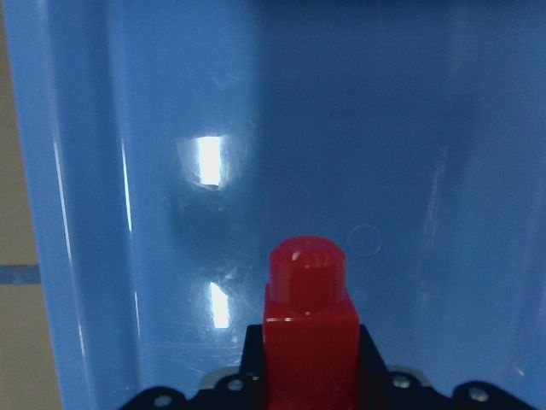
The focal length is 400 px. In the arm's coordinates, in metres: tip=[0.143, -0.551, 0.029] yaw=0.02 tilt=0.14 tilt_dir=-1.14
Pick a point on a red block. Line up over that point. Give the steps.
Red block: pixel (307, 328)
Spot straight below the gripper: (306, 348)
Offset right in the image ≈ -0.003 m
Offset up in the image ≈ 0.028 m
Image right, in the arm's axes = (cos(yaw), sin(yaw)) = (cos(0.02), sin(0.02)) = (1.000, 0.020)
Image up, in the arm's axes = (-sin(yaw), cos(yaw)) = (-0.020, 1.000)
Move = offset right × image right + offset up × image up = -0.003 × (1.000, 0.020) + 0.028 × (-0.020, 1.000) = (-0.004, 0.028) m
Target = tip + move = (0.143, -0.551) + (-0.004, 0.028) = (0.139, -0.523) m
Distance to move = √((-0.004)² + 0.028²) = 0.028 m
Lined up to begin with (within 0.02 m)? 0.028 ≥ 0.02, so no
